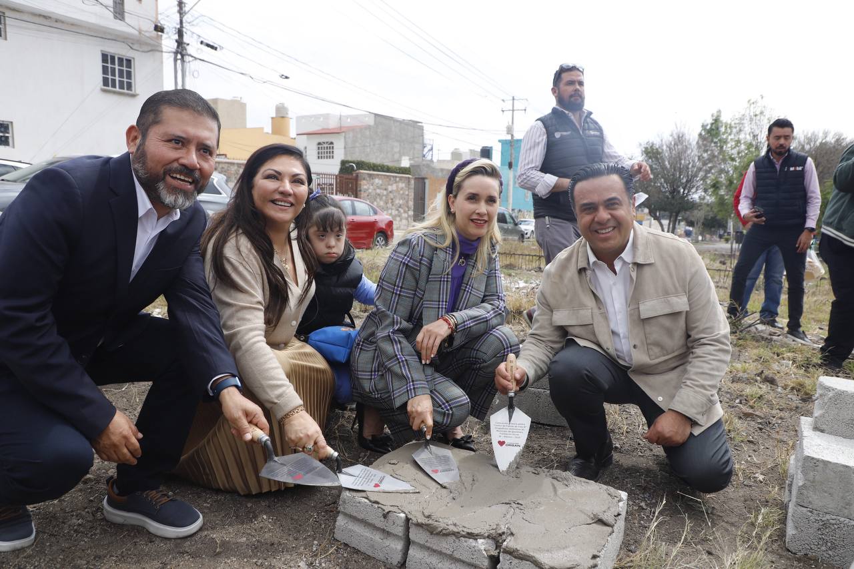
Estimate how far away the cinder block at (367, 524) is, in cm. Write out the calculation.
Opposite edges: (338, 514), (409, 545)
Physical size ≈ 27.0 cm
Apparent size = √((409 − 338)² + (545 − 514)²) = 77 px
Focal length ≈ 570 px
Distance from the camera = focal length × physical size ÷ apparent size = 570 × 27.0 ÷ 77 = 199.9 cm
